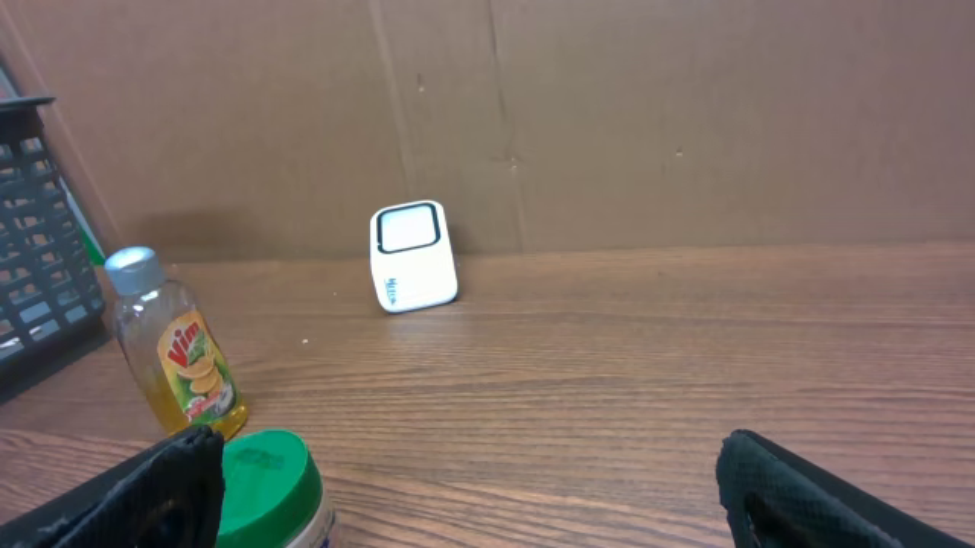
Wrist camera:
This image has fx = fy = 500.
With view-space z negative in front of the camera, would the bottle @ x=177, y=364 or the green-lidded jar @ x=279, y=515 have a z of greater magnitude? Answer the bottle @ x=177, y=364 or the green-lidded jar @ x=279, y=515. the bottle
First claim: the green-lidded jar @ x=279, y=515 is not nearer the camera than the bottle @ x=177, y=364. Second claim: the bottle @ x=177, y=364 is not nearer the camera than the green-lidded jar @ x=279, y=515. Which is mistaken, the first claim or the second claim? the first claim
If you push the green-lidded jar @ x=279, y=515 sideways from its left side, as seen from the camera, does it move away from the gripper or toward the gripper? toward the gripper
